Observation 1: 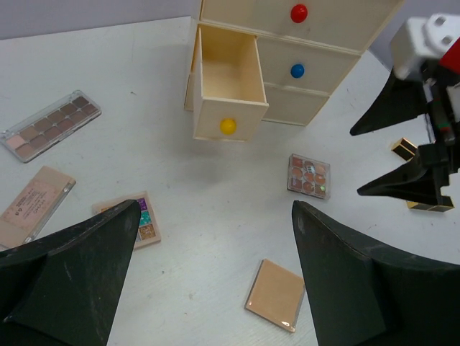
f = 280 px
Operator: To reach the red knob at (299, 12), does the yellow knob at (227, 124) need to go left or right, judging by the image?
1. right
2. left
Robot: 1
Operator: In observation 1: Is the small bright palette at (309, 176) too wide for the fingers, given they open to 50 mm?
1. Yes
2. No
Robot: 1
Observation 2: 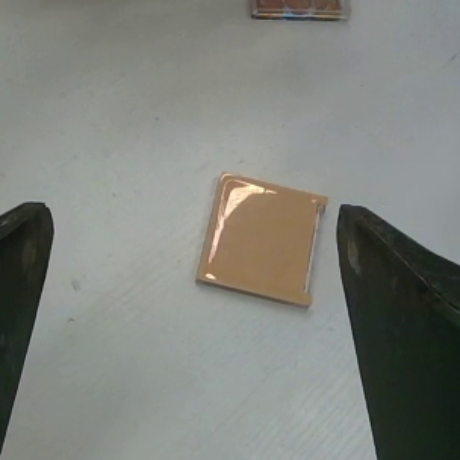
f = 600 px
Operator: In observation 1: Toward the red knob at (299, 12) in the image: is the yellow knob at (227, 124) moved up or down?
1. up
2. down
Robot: 1
